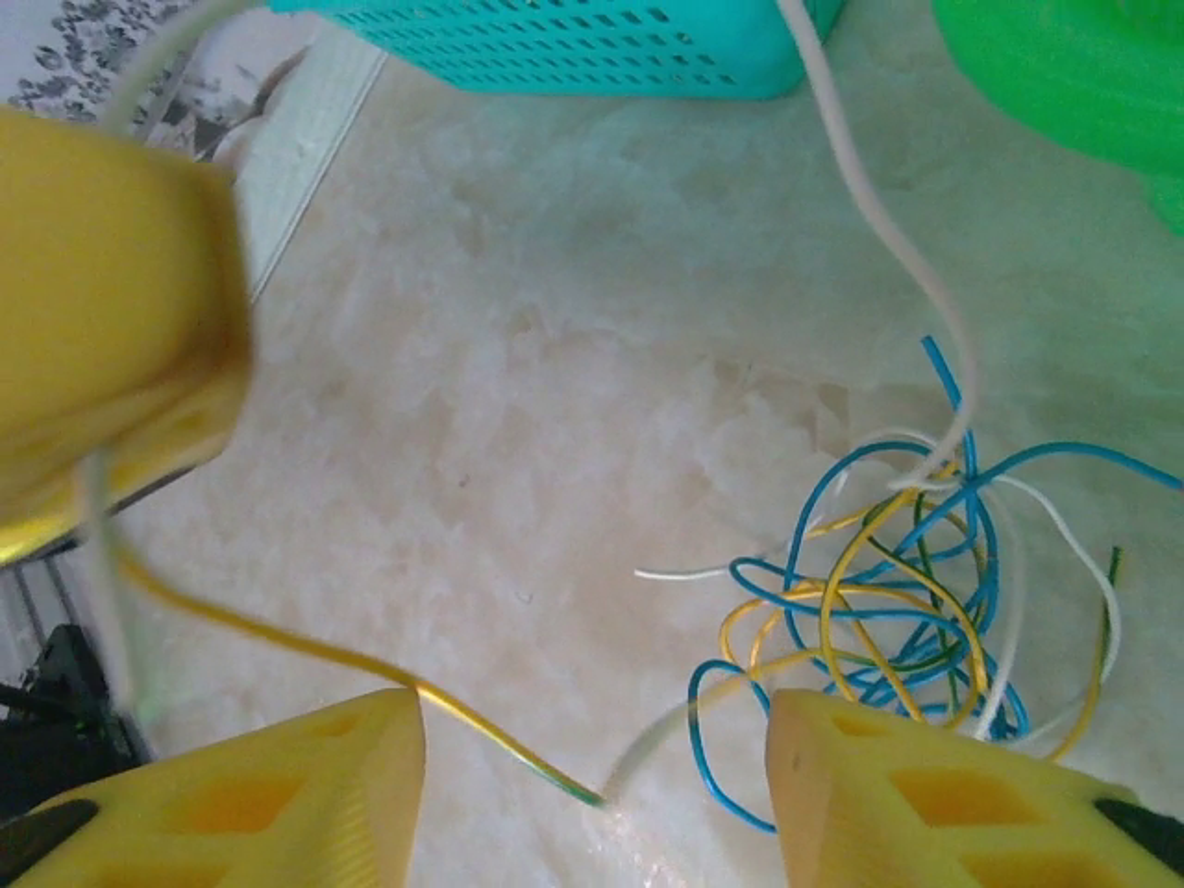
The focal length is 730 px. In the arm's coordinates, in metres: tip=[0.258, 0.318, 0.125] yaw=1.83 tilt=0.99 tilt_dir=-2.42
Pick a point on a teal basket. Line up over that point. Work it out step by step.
Teal basket: at (574, 47)
Going straight down, the gripper lands at: (851, 738)
Gap right in the picture: about -0.050 m
Gap up in the picture: about 0.225 m
Picture right, in the arm's axes = (cos(yaw), sin(yaw)) = (cos(1.83), sin(1.83)) = (-0.256, 0.967)
Picture up, in the arm's axes = (-sin(yaw), cos(yaw)) = (-0.967, -0.256)
Move = gap right * picture right + gap up * picture up = -0.050 * (-0.256, 0.967) + 0.225 * (-0.967, -0.256) = (-0.205, -0.106) m
Goal = tip + move = (0.258, 0.318) + (-0.205, -0.106) = (0.053, 0.212) m
Length of the move = sqrt((-0.205)^2 + (-0.106)^2) = 0.231 m
Lined up before the move (within 0.02 m)? 0.231 >= 0.02, so no
